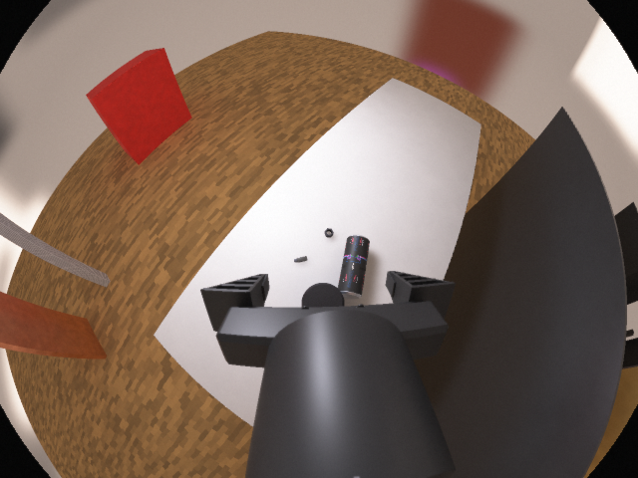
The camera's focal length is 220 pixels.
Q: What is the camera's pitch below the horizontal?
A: Approximately 66 degrees
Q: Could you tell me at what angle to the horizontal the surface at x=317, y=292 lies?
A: Approximately 1 degree
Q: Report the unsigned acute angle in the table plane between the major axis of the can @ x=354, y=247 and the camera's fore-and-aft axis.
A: Approximately 8 degrees
